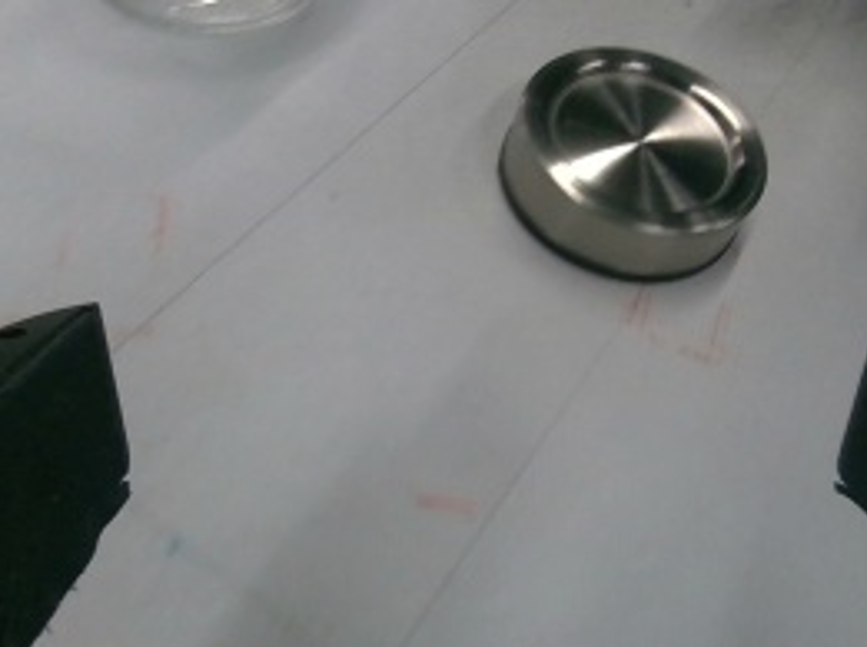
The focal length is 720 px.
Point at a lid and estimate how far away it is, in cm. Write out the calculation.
Location: (632, 160)
Opposite edges: (518, 107), (741, 219)
Span in the image = √((741 − 518)² + (219 − 107)²) = 250 px
Real span ≈ 6.7 cm
Distance from the camera = focal length × real span / span in the image = 720 × 6.7 / 250 = 19.3 cm
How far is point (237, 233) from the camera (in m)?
0.186
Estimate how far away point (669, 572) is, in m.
0.159
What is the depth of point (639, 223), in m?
0.183
